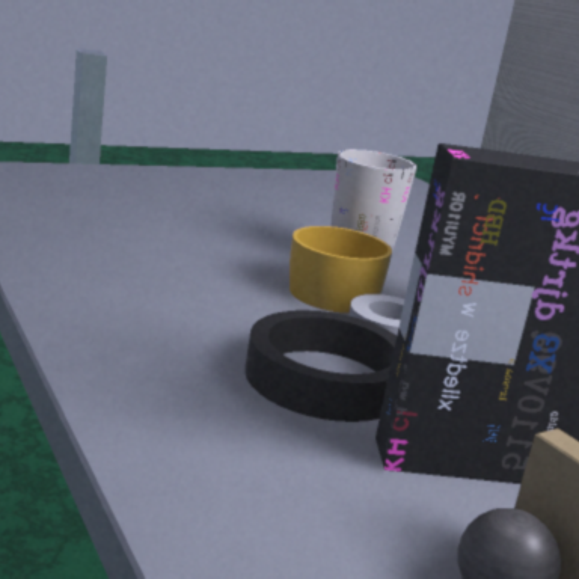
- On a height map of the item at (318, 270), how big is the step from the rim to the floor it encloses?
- 36 millimeters
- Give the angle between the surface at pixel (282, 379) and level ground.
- 90°
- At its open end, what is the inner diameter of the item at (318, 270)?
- 67 millimeters
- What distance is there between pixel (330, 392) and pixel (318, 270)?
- 160 millimeters
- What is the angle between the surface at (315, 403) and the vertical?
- 0°
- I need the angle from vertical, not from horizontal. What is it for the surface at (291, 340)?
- 0°
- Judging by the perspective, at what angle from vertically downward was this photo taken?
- 69°
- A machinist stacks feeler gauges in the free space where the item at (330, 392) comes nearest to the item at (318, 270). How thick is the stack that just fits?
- 59 millimeters
